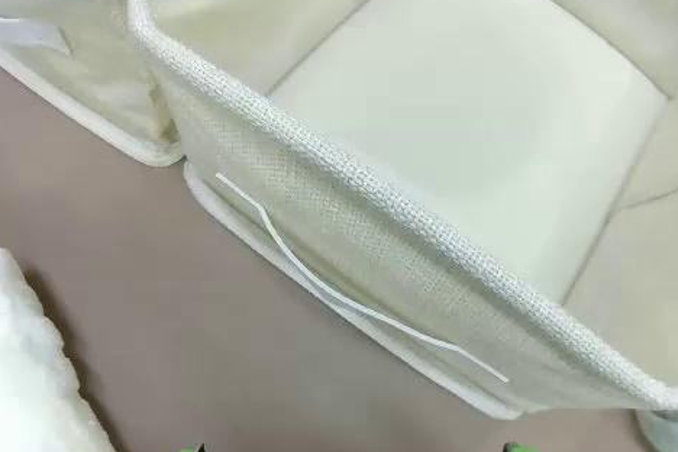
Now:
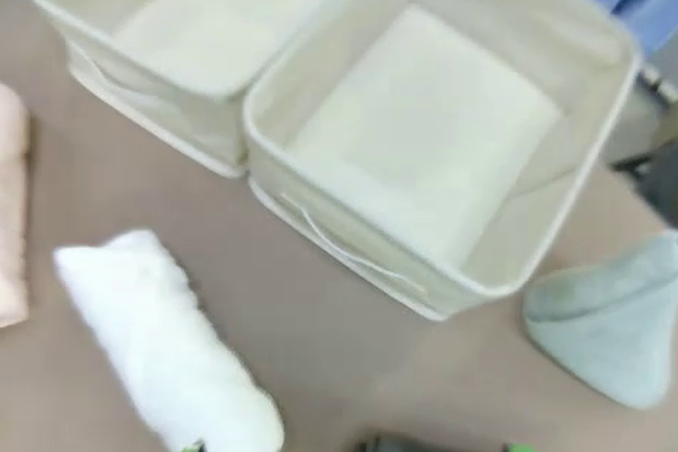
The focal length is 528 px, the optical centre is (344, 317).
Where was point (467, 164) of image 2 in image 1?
[545, 159]
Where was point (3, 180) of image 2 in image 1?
out of view
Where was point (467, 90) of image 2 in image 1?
[536, 53]
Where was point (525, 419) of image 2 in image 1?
out of view
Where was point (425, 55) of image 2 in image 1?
[472, 2]
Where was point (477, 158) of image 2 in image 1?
[559, 151]
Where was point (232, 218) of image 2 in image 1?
[155, 235]
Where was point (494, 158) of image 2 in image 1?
[584, 153]
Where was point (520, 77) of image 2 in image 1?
[606, 45]
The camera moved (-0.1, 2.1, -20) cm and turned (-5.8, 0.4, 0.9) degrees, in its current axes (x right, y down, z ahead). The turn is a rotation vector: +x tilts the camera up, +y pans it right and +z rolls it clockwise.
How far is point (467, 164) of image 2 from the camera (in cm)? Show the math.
Same point in image 1: (545, 159)
Lens distortion: too large to triangulate
Depth ≈ 47.7 cm
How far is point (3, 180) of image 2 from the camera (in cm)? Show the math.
Same point in image 1: out of view, so can't triangulate
Depth ≈ 36.5 cm
